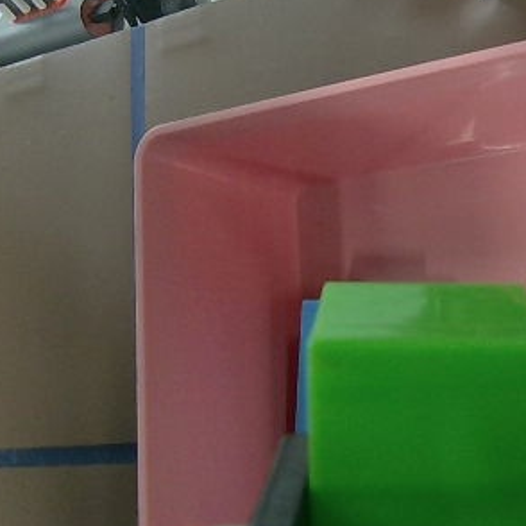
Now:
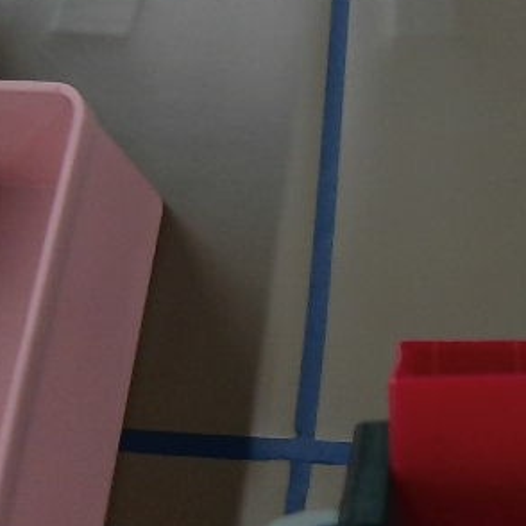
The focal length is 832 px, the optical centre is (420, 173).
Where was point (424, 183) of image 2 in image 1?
out of view
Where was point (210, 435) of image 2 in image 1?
out of view
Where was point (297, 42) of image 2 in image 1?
out of view
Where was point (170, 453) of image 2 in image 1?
out of view
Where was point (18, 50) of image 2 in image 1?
out of view
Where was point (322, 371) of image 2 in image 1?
out of view
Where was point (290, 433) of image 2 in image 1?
out of view
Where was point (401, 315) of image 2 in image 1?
out of view
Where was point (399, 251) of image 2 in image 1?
out of view
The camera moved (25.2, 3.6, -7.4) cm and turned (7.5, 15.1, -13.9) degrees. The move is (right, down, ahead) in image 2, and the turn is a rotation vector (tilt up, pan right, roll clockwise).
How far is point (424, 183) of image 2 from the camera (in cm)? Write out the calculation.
In image 1: out of view, so can't triangulate
Depth ≈ 40.4 cm
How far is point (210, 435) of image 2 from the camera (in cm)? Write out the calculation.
In image 1: out of view, so can't triangulate
Depth ≈ 37.4 cm
